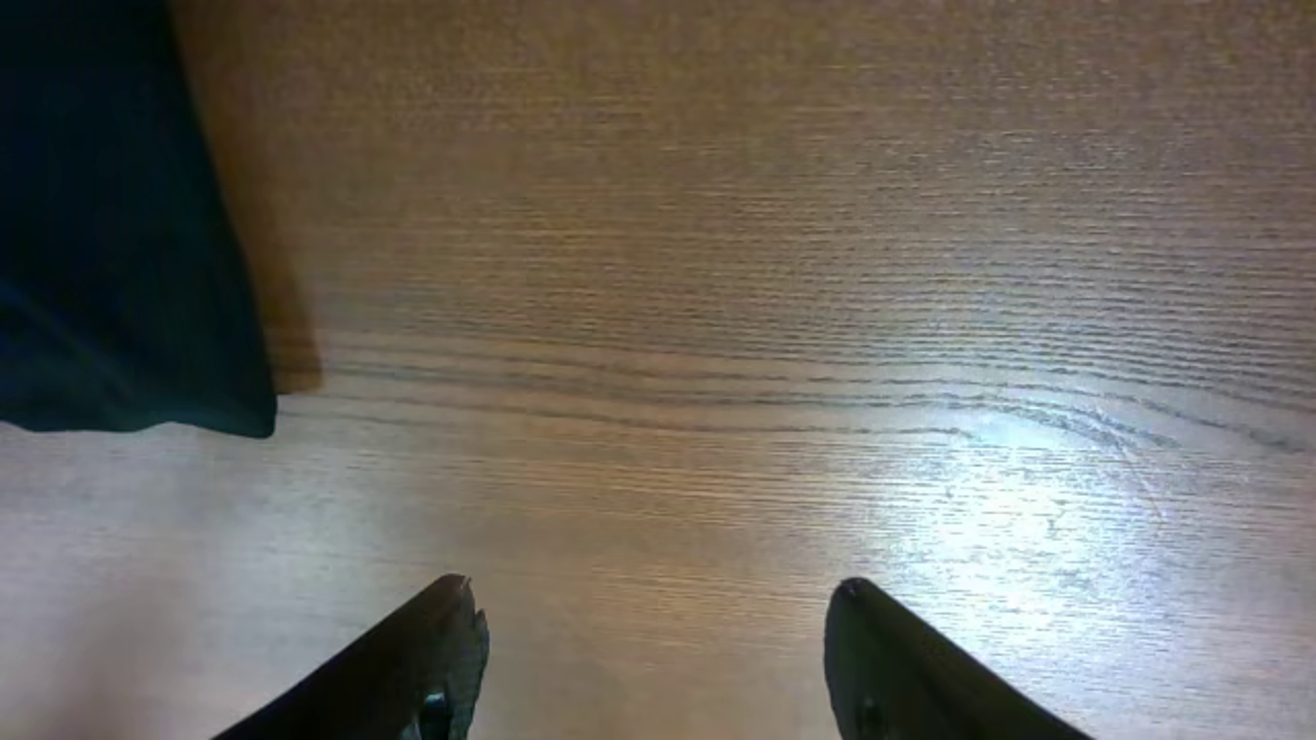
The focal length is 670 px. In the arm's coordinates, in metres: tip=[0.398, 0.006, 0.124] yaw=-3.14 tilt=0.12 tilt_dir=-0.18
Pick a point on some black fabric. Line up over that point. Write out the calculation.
Black fabric: at (130, 327)
Where the gripper would land: (701, 313)
Gap right in the picture ≈ -0.199 m
Gap up in the picture ≈ -0.011 m
Picture right, in the arm's axes = (cos(yaw), sin(yaw)) = (cos(-3.14), sin(-3.14)) = (-1.000, -0.002)
Picture up, in the arm's axes = (-sin(yaw), cos(yaw)) = (0.002, -1.000)
Move = gap right × picture right + gap up × picture up = -0.199 × (-1.000, -0.002) + (-0.011) × (0.002, -1.000) = (0.199, 0.011) m
Goal = tip + move = (0.398, 0.006) + (0.199, 0.011) = (0.597, 0.017) m
Length of the move = √(0.199² + 0.011²) = 0.199 m
Already lined up (within 0.02 m)? 0.199 ≥ 0.02, so no
